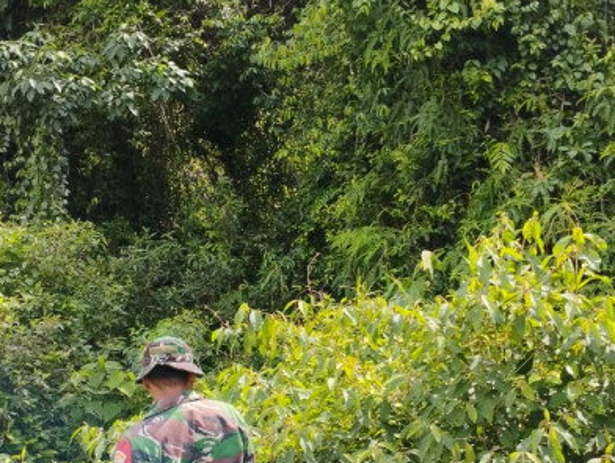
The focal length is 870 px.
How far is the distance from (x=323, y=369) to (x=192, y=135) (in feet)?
22.7

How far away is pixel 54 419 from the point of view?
5.90 meters

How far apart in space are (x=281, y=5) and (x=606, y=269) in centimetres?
573

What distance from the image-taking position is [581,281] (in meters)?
3.63

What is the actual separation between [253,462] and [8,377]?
3.15m

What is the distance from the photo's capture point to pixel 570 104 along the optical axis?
699 centimetres

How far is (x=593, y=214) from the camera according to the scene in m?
6.41

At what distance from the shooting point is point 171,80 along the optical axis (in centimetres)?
924

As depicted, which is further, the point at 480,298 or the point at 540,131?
the point at 540,131

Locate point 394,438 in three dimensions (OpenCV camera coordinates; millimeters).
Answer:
(383, 912, 3758)

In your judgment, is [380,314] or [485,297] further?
[380,314]

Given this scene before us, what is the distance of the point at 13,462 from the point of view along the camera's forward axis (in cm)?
545

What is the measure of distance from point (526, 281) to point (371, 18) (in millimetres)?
4643

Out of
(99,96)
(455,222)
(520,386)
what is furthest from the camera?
(99,96)

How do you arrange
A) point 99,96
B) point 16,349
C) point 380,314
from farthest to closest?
point 99,96 → point 16,349 → point 380,314

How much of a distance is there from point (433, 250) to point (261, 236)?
2710mm

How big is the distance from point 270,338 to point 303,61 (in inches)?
198

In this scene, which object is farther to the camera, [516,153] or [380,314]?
[516,153]

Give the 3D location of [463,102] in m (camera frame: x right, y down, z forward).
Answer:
(1.30, -1.06, 7.34)

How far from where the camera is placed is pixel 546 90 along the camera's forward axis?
7134 mm

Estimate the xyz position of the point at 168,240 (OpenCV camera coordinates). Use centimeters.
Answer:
(-148, 11, 920)

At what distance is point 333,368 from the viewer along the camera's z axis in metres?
4.16

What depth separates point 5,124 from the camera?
962cm
